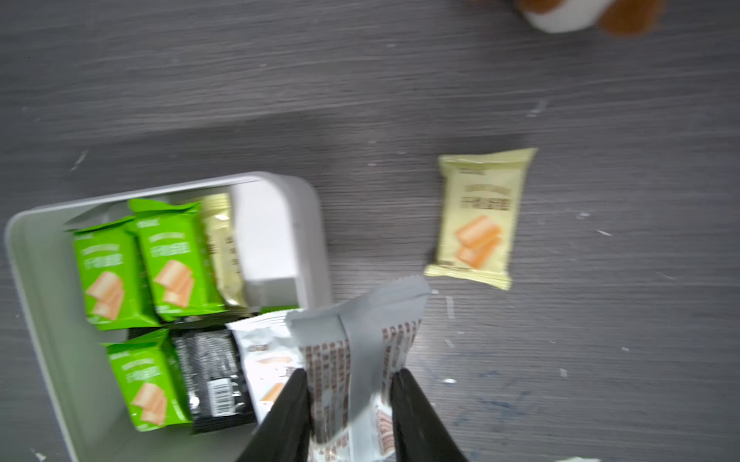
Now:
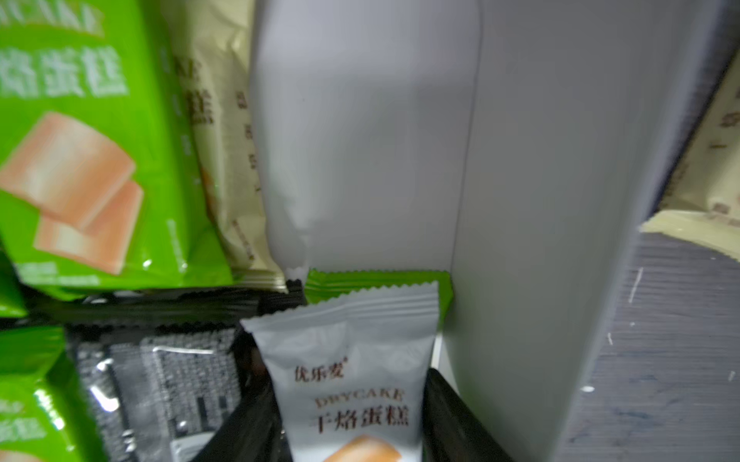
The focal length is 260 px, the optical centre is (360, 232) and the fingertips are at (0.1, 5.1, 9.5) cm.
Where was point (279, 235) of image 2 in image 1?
[248, 291]
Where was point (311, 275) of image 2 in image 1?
[262, 309]
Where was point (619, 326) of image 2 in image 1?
[451, 334]
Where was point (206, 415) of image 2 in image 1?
[222, 369]
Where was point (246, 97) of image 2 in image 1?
[231, 238]
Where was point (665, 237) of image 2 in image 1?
[451, 277]
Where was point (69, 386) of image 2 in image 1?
[168, 351]
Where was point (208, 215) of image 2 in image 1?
[214, 285]
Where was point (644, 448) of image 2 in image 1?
[522, 436]
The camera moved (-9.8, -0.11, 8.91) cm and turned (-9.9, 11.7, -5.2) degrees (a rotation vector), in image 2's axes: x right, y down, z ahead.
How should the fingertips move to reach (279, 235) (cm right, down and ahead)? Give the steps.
Match in image 1: (248, 291)
Lens distortion: small
Corrected for the turn = (248, 291) rotated by (9.9, -11.7, 5.2) degrees = (178, 235)
Parallax in x = 178 - 279 = -101 px
Pixels from centre = 178 - 360 = -182 px
Depth = (focal length * move right - pixels from centre * move ahead) / parallax = (260 * (-9.8) - (-182) * 8.91) / (-101) = (-2548 - (-1621.62)) / (-101) = -926.38 / (-101) = 9.2 cm
Right of the camera = (x - centre x) * depth / focal length = (279 - 360) * 9.2 / 260 = -2.9 cm
Down from the camera = (y - centre y) * depth / focal length = (235 - 232) * 9.2 / 260 = 0.1 cm
From the fingertips = (right, down, depth) - fingertips = (-2.9, 0.1, 9.2) - (0.1, 5.1, 9.5) = (-3.0, -5.0, -0.3) cm
Between the fingers? no
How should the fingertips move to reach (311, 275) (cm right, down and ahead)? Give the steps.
Match in image 1: (262, 309)
Lens distortion: small
Corrected for the turn = (262, 309) rotated by (9.9, -11.7, 5.2) degrees = (195, 255)
Parallax in x = 195 - 311 = -116 px
Pixels from centre = 195 - 360 = -165 px
Depth = (focal length * move right - pixels from centre * move ahead) / parallax = (260 * (-9.8) - (-165) * 8.91) / (-116) = (-2548 - (-1470.15)) / (-116) = -1077.85 / (-116) = 9.3 cm
Right of the camera = (x - centre x) * depth / focal length = (311 - 360) * 9.3 / 260 = -1.8 cm
Down from the camera = (y - centre y) * depth / focal length = (275 - 232) * 9.3 / 260 = 1.5 cm
From the fingertips = (right, down, depth) - fingertips = (-1.8, 1.5, 9.3) - (0.1, 5.1, 9.5) = (-1.9, -3.6, -0.2) cm
Between the fingers? no
